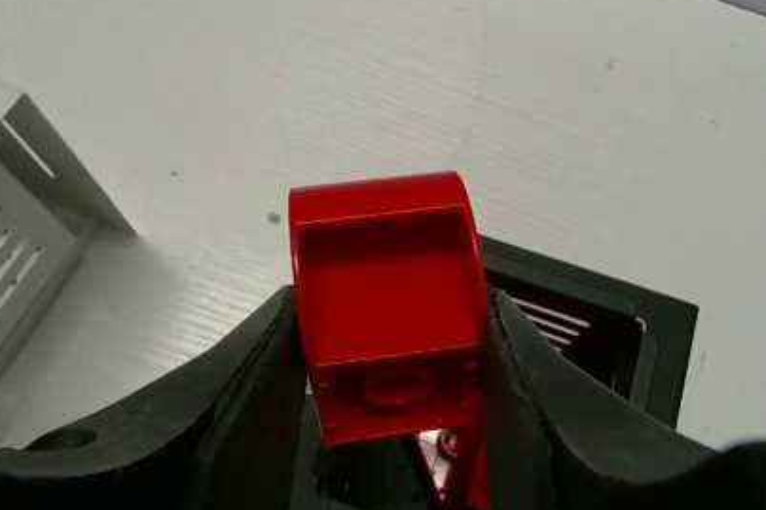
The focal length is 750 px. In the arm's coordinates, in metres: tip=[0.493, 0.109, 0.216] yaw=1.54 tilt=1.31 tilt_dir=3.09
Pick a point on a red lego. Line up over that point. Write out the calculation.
Red lego: pixel (385, 253)
Spot straight below the gripper: (395, 308)
Error right in the picture ≈ -0.002 m
Error up in the picture ≈ 0.005 m
Picture right, in the arm's axes = (cos(yaw), sin(yaw)) = (cos(1.54), sin(1.54)) = (0.031, 1.000)
Picture up, in the arm's axes = (-sin(yaw), cos(yaw)) = (-1.000, 0.031)
Move = error right * picture right + error up * picture up = -0.002 * (0.031, 1.000) + 0.005 * (-1.000, 0.031) = (-0.005, -0.002) m
Goal = tip + move = (0.493, 0.109) + (-0.005, -0.002) = (0.488, 0.107) m
Distance to move = sqrt((-0.005)^2 + (-0.002)^2) = 0.005 m
Lined up before the move (within 0.02 m)? 0.005 < 0.02, so yes
